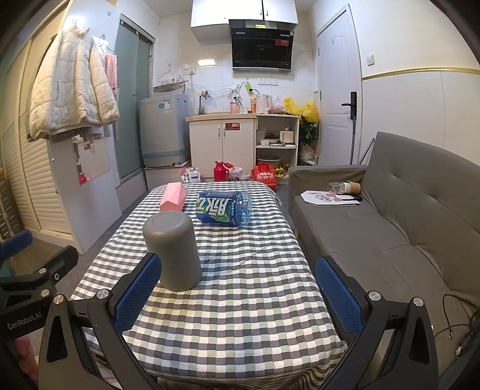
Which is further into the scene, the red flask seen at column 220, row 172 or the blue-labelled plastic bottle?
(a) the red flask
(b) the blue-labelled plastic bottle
a
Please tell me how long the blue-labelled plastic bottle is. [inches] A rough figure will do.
5 in
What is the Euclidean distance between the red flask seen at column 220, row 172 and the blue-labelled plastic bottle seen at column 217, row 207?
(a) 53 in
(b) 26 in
a
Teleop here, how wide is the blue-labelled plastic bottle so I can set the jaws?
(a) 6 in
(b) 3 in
b
